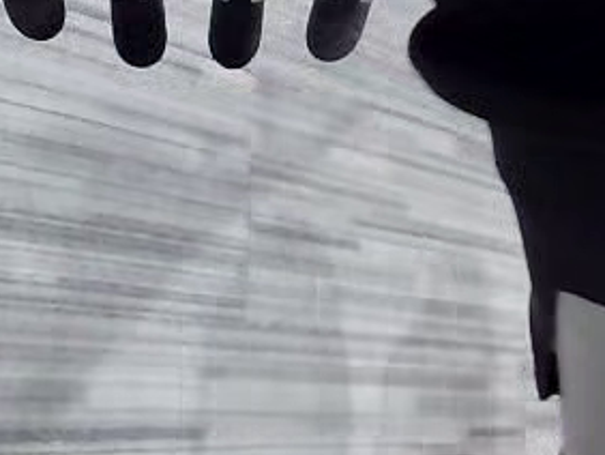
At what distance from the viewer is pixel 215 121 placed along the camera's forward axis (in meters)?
0.69

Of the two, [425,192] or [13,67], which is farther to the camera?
[425,192]

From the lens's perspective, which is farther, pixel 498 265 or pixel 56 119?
pixel 498 265

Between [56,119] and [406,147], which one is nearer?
[56,119]

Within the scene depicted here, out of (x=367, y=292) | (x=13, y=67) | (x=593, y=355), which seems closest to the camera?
(x=593, y=355)

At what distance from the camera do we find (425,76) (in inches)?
2.89

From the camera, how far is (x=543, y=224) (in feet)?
0.23

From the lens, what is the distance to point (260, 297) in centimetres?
69.6

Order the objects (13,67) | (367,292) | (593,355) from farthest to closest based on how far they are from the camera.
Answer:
(367,292), (13,67), (593,355)

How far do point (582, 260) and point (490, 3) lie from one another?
0.03 m

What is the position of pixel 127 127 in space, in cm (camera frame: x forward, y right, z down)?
(63.2, -17.5, -9.9)

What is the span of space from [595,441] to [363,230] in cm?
69.3

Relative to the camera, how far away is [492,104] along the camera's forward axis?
0.207 feet

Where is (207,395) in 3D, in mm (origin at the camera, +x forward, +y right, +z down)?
(648, -94, 160)

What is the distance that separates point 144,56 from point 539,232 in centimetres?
14.2

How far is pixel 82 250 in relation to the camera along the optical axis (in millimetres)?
593

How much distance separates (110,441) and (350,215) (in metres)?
0.36

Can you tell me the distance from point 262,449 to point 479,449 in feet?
1.02

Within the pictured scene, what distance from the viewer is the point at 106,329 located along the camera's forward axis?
1.960ft

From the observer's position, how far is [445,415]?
822mm

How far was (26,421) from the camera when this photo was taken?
0.55m

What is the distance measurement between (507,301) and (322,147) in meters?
0.35

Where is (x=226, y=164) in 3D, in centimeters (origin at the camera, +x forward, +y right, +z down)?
(69.2, -8.3, -6.9)
